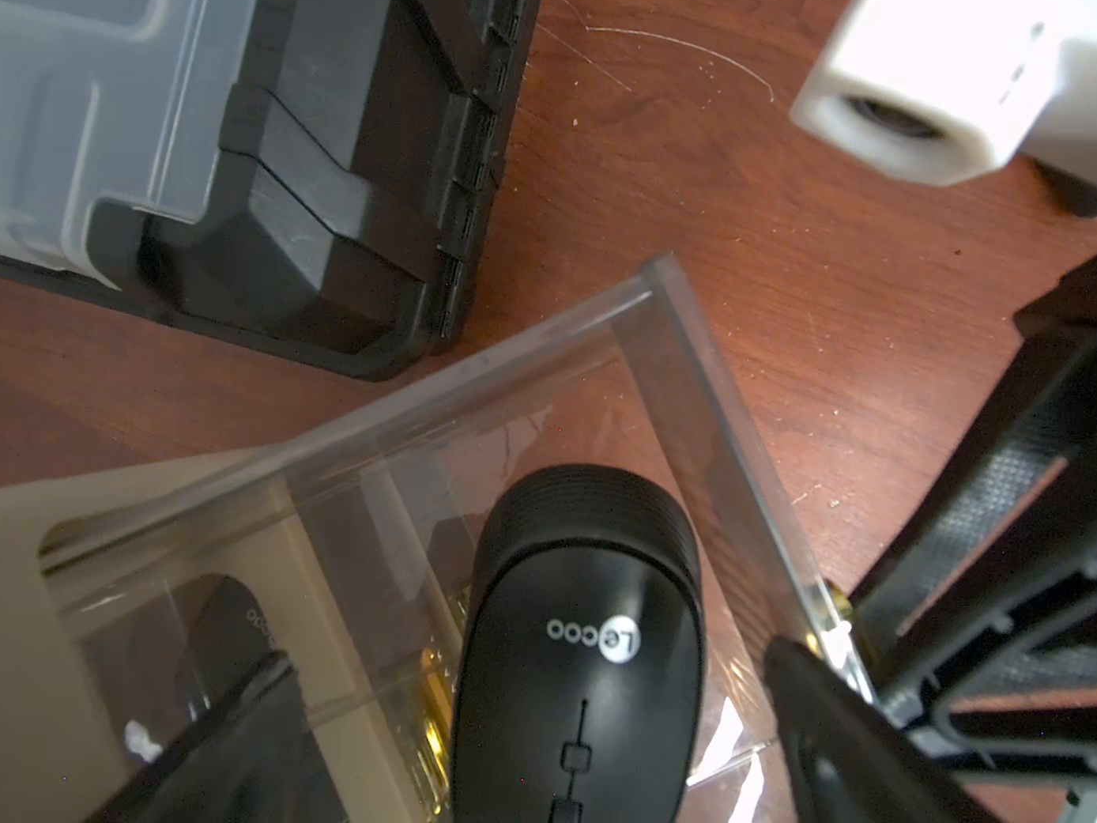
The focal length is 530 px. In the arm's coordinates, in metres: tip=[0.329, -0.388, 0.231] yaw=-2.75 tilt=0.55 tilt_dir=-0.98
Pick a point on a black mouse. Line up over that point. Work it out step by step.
Black mouse: pixel (623, 719)
Going straight down, the gripper lands at: (585, 482)
Offset right in the picture: about 0.015 m
Offset up in the picture: about -0.020 m
Picture right, in the arm's axes = (cos(yaw), sin(yaw)) = (cos(-2.75), sin(-2.75)) = (-0.924, -0.382)
Picture up, in the arm's axes = (-sin(yaw), cos(yaw)) = (0.382, -0.924)
Move = offset right * picture right + offset up * picture up = 0.015 * (-0.924, -0.382) + (-0.020) * (0.382, -0.924) = (-0.022, 0.013) m
New position = tip + move = (0.329, -0.388) + (-0.022, 0.013) = (0.307, -0.375) m
Length of the move = sqrt((-0.022)^2 + 0.013^2) = 0.026 m
Lined up before the move (within 0.02 m)? 0.026 >= 0.02, so no
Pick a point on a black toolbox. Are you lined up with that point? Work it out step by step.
Black toolbox: pixel (323, 264)
Going straight down, the gripper lands at: (585, 482)
Offset right in the picture: about -0.069 m
Offset up in the picture: about 0.082 m
Picture right, in the arm's axes = (cos(yaw), sin(yaw)) = (cos(-2.75), sin(-2.75)) = (-0.924, -0.382)
Picture up, in the arm's axes = (-sin(yaw), cos(yaw)) = (0.382, -0.924)
Move = offset right * picture right + offset up * picture up = -0.069 * (-0.924, -0.382) + 0.082 * (0.382, -0.924) = (0.095, -0.049) m
New position = tip + move = (0.329, -0.388) + (0.095, -0.049) = (0.424, -0.437) m
Length of the move = sqrt(0.095^2 + (-0.049)^2) = 0.107 m
Lined up (within 0.02 m)? 0.107 >= 0.02, so no
